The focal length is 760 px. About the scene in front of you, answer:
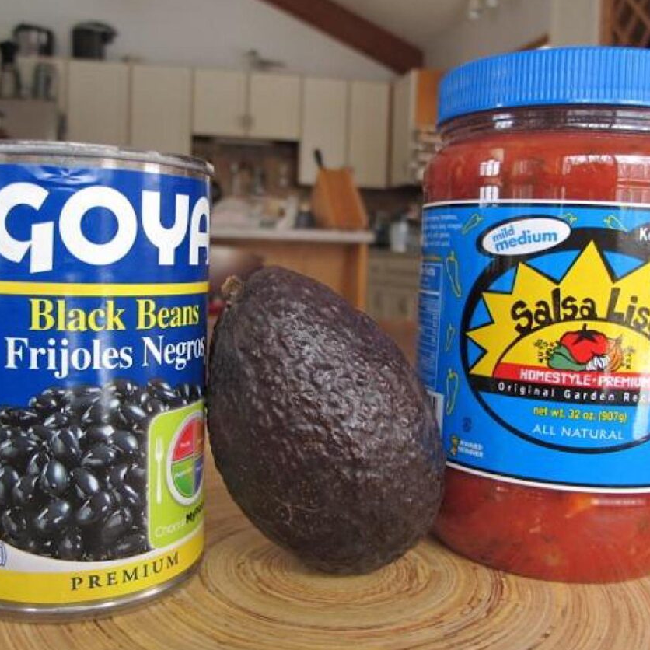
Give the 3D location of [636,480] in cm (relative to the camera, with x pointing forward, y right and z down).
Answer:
(41, 17, 8)

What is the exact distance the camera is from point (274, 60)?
5.13 m

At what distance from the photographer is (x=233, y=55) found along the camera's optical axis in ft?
16.7

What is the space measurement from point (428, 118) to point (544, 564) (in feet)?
15.0

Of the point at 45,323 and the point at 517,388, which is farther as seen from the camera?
the point at 517,388

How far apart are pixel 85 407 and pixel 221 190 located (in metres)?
4.95

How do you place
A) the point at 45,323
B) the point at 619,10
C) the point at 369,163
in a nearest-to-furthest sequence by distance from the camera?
the point at 45,323 → the point at 619,10 → the point at 369,163

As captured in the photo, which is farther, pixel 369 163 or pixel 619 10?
pixel 369 163

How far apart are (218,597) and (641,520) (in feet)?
0.77

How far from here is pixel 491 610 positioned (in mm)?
387

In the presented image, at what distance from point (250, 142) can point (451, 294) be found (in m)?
5.02

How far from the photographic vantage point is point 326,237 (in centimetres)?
273

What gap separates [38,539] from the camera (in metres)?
0.35

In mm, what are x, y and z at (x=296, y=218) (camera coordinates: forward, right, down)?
(3208, -120, -453)

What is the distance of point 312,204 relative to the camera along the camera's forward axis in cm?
334

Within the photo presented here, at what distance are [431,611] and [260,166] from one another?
5140mm

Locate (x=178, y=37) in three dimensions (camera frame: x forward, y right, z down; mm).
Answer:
(5010, -969, -1900)

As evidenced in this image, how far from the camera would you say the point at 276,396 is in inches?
14.9

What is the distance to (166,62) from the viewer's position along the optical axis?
499 centimetres

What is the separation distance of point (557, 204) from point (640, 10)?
2687 mm

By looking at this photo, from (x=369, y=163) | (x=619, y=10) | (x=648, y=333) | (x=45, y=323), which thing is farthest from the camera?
(x=369, y=163)

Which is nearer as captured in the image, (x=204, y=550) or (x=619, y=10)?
(x=204, y=550)

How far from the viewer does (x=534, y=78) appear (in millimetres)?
405
